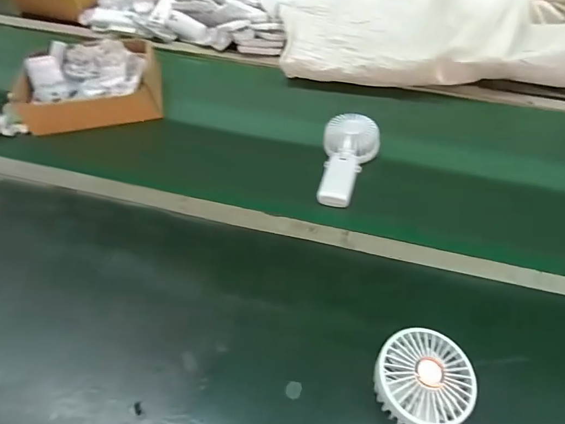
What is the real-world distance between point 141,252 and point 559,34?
0.803 m

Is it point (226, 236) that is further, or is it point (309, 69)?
point (309, 69)

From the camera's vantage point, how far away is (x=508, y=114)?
2.600 feet

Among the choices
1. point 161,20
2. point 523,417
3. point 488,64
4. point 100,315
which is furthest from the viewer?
point 161,20

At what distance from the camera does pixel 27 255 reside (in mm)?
558

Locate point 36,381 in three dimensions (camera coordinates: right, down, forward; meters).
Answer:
(-0.242, 0.171, 0.449)

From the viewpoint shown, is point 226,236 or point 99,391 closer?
point 99,391

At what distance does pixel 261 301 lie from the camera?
18.33 inches

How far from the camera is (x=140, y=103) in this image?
73.7 cm

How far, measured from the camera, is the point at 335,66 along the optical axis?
0.754m

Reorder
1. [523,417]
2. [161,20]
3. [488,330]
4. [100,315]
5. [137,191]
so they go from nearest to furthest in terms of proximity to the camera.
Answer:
1. [523,417]
2. [488,330]
3. [100,315]
4. [137,191]
5. [161,20]

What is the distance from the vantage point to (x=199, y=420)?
0.400 metres

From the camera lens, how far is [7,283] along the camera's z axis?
53.7cm

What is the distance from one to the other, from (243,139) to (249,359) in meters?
0.425

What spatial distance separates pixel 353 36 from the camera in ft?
2.560

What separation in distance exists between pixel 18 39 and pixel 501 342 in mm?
1492

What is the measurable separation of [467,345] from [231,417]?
26.1 cm

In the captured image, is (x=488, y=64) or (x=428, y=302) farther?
(x=488, y=64)

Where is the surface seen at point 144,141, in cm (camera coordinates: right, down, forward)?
(-23.8, -12.8, 76.3)

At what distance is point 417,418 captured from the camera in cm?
31.6

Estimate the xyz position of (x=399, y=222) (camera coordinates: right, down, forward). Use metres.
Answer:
(0.218, 0.018, 0.703)

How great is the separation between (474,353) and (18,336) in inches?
19.85

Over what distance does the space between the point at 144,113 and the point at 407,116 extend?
1.672ft
